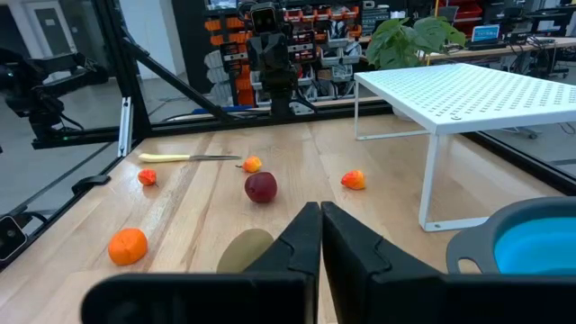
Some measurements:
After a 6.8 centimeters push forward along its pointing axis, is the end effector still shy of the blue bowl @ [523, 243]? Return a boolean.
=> True
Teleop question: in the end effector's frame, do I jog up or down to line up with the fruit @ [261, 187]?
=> In gripper coordinates, pointing straight at the fruit @ [261, 187] requires the gripper to move down.
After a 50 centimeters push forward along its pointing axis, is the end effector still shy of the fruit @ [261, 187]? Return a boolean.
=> False
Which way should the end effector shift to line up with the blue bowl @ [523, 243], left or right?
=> I'm going with right.
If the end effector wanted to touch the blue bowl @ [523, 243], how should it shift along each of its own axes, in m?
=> Measured from the fingertips in the tool frame, the blue bowl @ [523, 243] lies 0.18 meters to the right, 0.09 meters down and 0.11 meters forward.
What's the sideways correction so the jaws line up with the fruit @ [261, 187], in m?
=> For the fruit @ [261, 187]: 0.05 meters to the left.
